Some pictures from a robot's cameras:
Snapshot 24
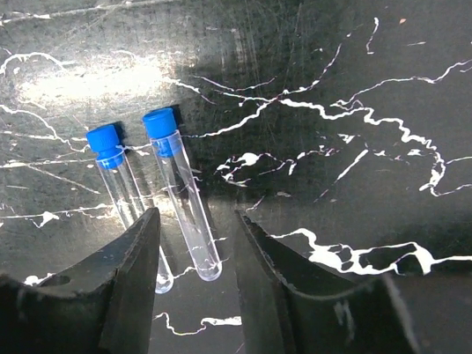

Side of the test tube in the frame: left.
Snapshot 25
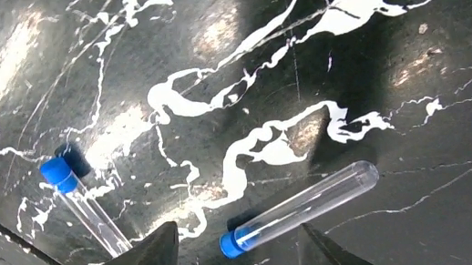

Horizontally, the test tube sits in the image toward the right.
